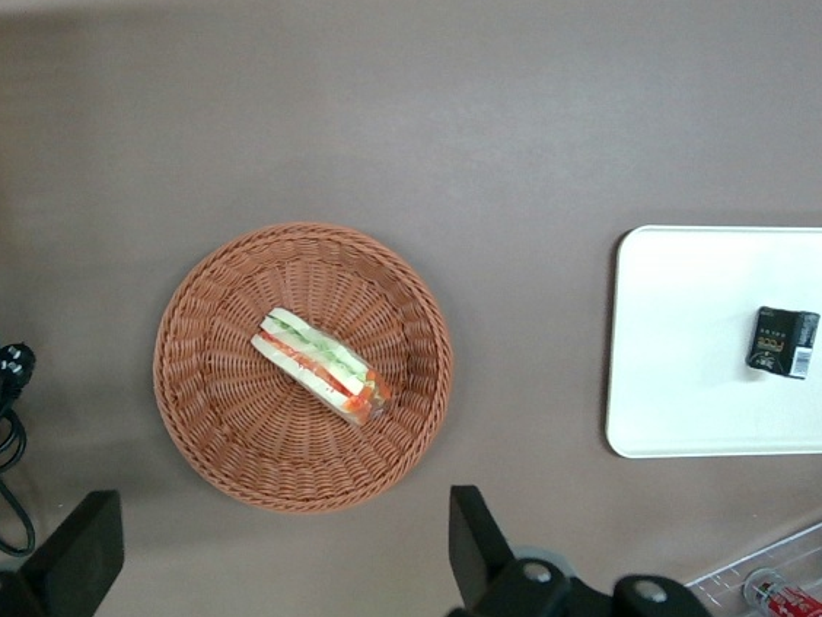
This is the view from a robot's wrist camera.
I'm wondering how far the basket @ x=223, y=432 is from the sandwich @ x=321, y=365.
157 millimeters

Which is further into the scene, the sandwich or the basket?
the basket

Give me the width of the basket, please.
294 millimeters

